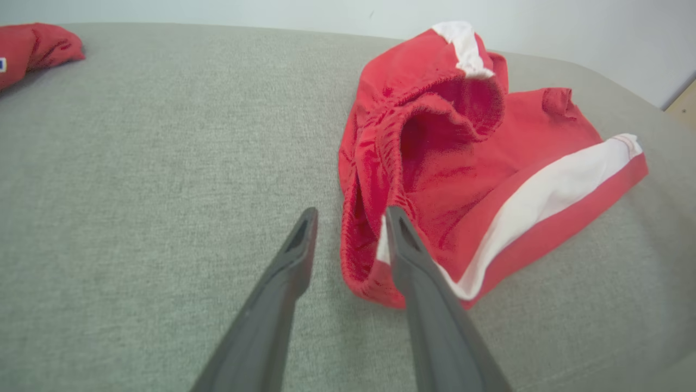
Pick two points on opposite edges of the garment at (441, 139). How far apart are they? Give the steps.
Actual size ≈ 19.5 cm
Edges: (382, 54), (528, 264)
Size in pixels = √((528 - 382)² + (264 - 54)²) = 256 px
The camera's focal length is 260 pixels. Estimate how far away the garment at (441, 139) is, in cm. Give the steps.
Distance = focal length × actual size / size in pixels = 260 × 19.5 / 256 = 19.8 cm
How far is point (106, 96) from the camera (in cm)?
18.7
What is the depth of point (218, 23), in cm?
47.3
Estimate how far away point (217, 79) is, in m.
0.22
